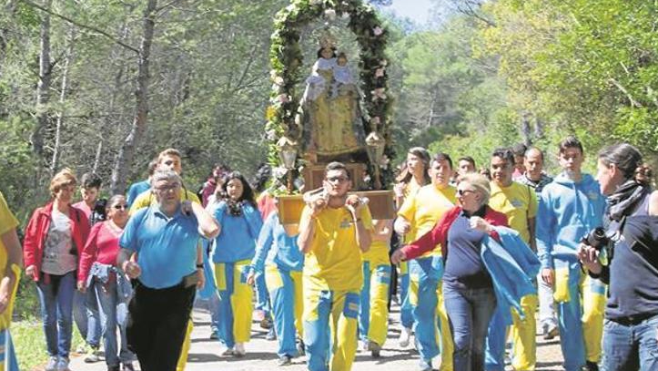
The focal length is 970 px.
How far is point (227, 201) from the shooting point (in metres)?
11.2

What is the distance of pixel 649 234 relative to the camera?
536 centimetres

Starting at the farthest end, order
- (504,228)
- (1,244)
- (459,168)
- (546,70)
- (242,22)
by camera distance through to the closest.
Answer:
1. (242,22)
2. (546,70)
3. (459,168)
4. (504,228)
5. (1,244)

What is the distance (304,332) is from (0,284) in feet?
8.44

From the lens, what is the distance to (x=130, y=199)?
9.89m

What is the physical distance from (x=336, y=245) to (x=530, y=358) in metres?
2.04

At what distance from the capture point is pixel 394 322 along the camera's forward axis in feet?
45.9

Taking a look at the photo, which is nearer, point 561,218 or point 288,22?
point 561,218

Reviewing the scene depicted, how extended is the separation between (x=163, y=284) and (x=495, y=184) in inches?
147

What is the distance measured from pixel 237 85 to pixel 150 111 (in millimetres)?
3330

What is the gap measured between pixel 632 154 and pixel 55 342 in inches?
252

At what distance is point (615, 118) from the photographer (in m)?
22.4

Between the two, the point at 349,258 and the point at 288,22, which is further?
the point at 288,22

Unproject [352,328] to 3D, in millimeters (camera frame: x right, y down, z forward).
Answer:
(189, 1142, 7713)

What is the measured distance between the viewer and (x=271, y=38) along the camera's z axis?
12.3 m

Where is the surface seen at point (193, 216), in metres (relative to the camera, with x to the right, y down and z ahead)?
(-0.99, 0.23, 7.05)

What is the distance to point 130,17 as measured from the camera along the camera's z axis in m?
20.2

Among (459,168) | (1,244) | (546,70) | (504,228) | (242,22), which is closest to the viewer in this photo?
(1,244)

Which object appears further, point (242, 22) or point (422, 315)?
point (242, 22)

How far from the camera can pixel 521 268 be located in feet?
24.1

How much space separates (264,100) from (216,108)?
2429 millimetres

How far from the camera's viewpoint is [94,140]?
27.6m

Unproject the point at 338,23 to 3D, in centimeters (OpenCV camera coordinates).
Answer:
(13, -225, 1348)
